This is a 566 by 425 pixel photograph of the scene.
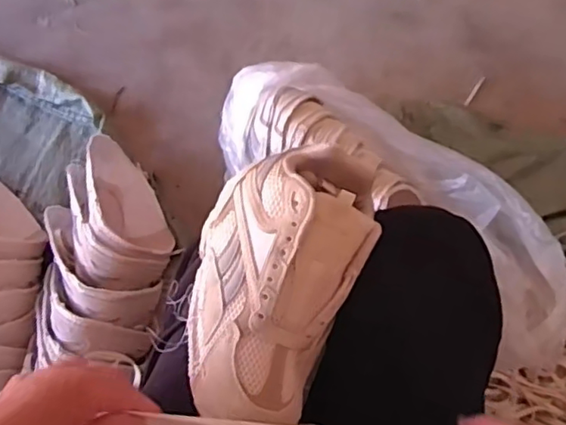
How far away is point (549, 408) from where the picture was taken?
80.2 centimetres

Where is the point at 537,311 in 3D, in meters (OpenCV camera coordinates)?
(0.314, 0.124, 0.745)

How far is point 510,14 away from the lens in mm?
1028

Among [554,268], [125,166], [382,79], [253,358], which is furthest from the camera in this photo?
[382,79]

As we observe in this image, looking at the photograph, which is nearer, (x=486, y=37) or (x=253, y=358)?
(x=253, y=358)

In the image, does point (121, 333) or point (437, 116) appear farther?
point (437, 116)

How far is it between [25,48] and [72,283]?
0.490 m

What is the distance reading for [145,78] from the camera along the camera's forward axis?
95.1 centimetres

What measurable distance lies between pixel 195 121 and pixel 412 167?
34.5 centimetres

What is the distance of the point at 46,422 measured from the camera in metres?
0.364

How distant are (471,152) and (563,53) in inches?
10.13

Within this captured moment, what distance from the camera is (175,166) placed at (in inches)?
36.54

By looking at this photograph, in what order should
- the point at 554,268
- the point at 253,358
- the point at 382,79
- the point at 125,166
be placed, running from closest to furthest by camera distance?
1. the point at 253,358
2. the point at 554,268
3. the point at 125,166
4. the point at 382,79

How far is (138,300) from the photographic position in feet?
2.402

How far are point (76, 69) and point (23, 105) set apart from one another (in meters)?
0.104

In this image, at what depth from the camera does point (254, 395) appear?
421mm

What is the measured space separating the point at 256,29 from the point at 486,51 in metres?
0.382

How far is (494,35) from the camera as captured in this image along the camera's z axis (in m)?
1.021

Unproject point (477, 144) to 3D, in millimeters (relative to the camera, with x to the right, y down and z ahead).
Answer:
(291, -101, 916)

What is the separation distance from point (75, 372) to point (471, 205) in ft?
1.903

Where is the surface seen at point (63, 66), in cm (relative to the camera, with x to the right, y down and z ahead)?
(-35.8, -23.8, 95.0)

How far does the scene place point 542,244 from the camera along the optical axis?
0.730m

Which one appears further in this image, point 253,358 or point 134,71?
point 134,71
